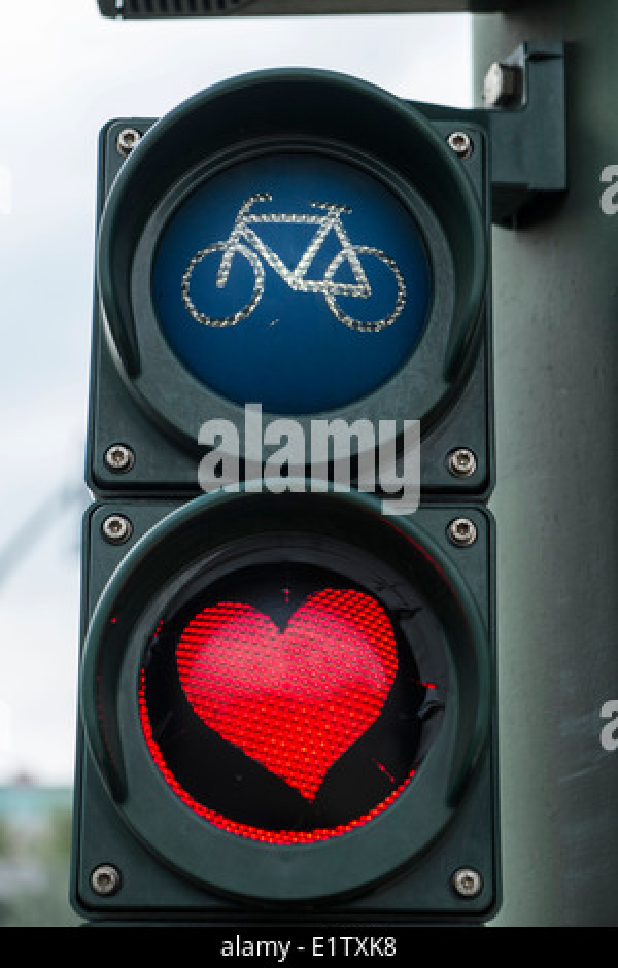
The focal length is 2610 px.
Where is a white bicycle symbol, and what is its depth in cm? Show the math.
Location: (299, 272)
Edge pixels: (194, 256), (402, 277)
Size in the image = √((402 - 194)² + (277 - 256)²) = 209 px
Actual size ≈ 7.7 cm
Distance = focal length × actual size / size in the image = 2610 × 7.7 / 209 = 96.2 cm
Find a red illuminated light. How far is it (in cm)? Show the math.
Location: (287, 693)
Edge pixels: (172, 787), (382, 610)
Size in the image = √((382 - 172)² + (787 - 610)²) = 275 px
Actual size ≈ 9.6 cm
Distance = focal length × actual size / size in the image = 2610 × 9.6 / 275 = 91.1 cm
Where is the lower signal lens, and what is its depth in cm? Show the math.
Location: (283, 705)
Edge pixels: (155, 635), (413, 775)
Size in the image = √((413 - 155)² + (775 - 635)²) = 294 px
Actual size ≈ 10.2 cm
Distance = focal length × actual size / size in the image = 2610 × 10.2 / 294 = 90.6 cm
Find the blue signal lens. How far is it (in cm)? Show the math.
Location: (293, 283)
Edge pixels: (153, 277), (431, 289)
Size in the image = √((431 - 153)² + (289 - 277)²) = 278 px
Actual size ≈ 10.2 cm
Distance = focal length × actual size / size in the image = 2610 × 10.2 / 278 = 95.8 cm
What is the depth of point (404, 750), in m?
0.918
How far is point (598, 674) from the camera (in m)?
1.077
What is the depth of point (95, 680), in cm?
89.2
